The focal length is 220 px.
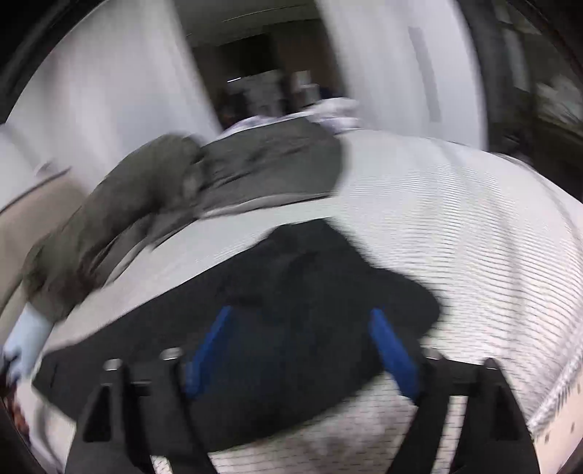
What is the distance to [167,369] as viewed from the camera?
0.063 metres

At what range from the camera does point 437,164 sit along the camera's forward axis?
412mm

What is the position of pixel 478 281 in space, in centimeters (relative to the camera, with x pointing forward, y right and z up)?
(18.1, 19.2, -3.7)

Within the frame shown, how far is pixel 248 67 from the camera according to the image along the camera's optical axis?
102.78 inches

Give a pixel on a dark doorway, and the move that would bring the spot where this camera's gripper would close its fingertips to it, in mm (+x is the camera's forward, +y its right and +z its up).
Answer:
(262, 73), offset (2410, -542, 2587)

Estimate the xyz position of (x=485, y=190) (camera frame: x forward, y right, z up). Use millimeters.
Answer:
(284, 327, 100)

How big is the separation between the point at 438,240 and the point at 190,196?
0.675 meters

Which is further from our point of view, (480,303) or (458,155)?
(458,155)

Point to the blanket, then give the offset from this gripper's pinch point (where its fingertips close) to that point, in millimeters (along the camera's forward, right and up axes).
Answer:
(182, 190), offset (518, -384, 222)

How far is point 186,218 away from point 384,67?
1.720 m

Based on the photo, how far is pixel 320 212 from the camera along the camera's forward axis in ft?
1.332

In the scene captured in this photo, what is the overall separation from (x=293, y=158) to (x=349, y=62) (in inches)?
51.12

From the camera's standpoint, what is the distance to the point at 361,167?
52.2 cm

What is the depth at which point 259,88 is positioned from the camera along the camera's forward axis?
8.733 ft

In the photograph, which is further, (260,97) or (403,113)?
(260,97)

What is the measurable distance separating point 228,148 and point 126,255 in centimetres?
55.5

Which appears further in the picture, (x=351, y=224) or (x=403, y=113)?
(x=403, y=113)

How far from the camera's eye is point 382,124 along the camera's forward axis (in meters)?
1.509

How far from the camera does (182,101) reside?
1.196 m
